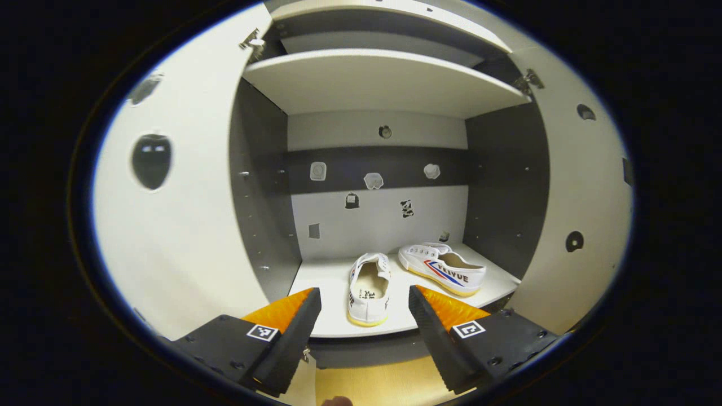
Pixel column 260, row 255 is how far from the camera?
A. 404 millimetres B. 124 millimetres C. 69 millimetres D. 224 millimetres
D.
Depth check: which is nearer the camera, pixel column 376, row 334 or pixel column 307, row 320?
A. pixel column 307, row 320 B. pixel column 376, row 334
A.
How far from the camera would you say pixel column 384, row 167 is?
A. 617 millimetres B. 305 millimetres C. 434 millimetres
C.
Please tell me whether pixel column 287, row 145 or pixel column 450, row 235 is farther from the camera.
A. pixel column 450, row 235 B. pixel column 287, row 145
A.
